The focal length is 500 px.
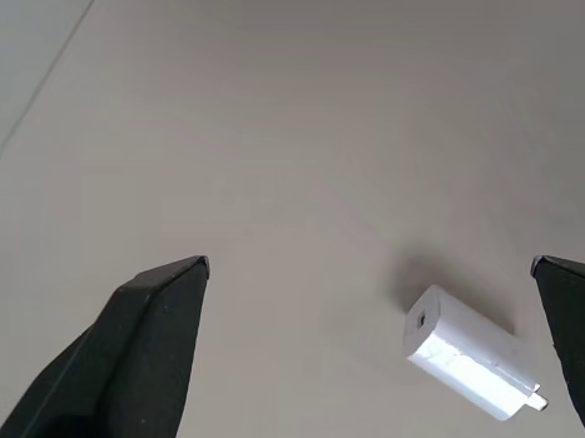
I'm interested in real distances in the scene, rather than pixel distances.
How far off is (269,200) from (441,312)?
0.082m

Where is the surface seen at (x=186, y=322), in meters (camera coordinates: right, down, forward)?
(-0.019, 0.018, 0.089)

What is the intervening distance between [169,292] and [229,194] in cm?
13.3

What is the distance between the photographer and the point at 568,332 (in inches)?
3.38

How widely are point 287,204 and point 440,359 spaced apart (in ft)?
0.281

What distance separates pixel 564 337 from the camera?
8.7cm

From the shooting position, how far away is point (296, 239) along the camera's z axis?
209 mm

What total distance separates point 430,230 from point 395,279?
0.025 metres

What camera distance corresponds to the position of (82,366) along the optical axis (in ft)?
0.208

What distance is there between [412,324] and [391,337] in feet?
0.055

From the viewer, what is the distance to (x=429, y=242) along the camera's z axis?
0.196 metres

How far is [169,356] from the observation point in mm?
78

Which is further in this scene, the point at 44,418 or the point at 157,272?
the point at 157,272

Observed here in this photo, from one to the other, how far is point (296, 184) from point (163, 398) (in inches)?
5.36

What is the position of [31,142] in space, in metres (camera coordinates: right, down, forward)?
(-0.120, -0.036, 0.236)

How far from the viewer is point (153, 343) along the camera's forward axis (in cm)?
7.1

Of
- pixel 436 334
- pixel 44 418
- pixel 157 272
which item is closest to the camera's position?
pixel 44 418

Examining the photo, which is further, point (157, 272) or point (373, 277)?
point (373, 277)

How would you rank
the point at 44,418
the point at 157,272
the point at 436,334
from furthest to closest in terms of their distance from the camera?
the point at 436,334 > the point at 157,272 > the point at 44,418

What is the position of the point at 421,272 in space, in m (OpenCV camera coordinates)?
(0.053, 0.022, 0.200)

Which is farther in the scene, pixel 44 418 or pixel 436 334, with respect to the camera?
pixel 436 334

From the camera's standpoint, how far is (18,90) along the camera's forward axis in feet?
0.754

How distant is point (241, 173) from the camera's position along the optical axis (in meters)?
0.208
